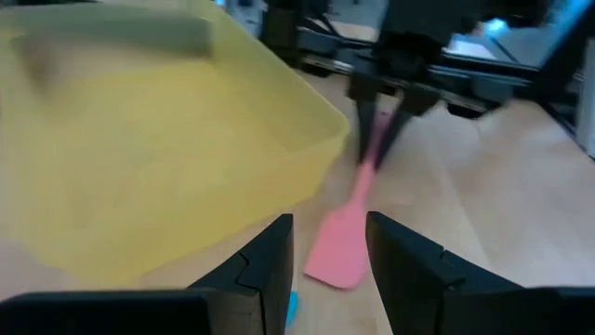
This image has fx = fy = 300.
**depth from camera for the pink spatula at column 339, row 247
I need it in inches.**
8.3in

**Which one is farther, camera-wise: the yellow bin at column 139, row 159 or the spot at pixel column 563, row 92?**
The spot at pixel column 563, row 92

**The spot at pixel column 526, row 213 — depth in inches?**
10.1in

